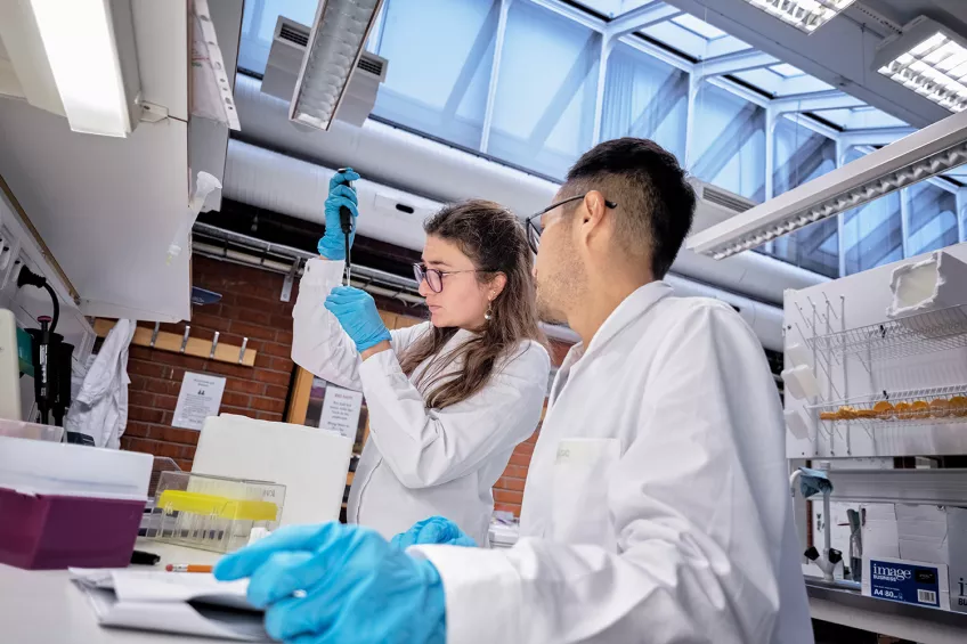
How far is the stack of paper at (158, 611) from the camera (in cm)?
60.7
